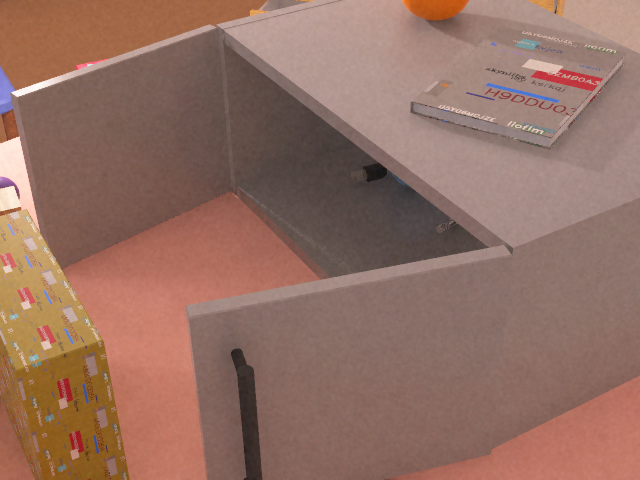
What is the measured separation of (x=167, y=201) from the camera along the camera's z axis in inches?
42.77

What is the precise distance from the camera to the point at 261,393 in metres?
0.701

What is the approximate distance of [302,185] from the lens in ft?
3.705

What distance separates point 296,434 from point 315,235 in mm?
347

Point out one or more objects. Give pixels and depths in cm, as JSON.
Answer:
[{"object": "book", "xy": [520, 86], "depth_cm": 88.3}]

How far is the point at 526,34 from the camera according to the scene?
974 mm

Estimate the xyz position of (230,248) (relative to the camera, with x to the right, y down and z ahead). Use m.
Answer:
(-0.094, 0.009, 1.057)

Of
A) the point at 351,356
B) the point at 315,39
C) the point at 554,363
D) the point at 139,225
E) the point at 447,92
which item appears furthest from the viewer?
the point at 139,225

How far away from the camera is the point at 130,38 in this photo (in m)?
3.493

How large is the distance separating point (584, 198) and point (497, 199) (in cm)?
6.5

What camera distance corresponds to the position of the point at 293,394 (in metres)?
0.711

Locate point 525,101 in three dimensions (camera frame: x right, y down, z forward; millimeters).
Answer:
(176, -118, 859)

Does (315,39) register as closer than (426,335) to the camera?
No

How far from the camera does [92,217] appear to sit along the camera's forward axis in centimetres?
102.7

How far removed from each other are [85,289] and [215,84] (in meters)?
0.254

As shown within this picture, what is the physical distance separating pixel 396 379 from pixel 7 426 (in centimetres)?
34.6

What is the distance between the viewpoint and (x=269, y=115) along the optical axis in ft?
3.648

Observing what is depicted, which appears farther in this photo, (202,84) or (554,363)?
(202,84)
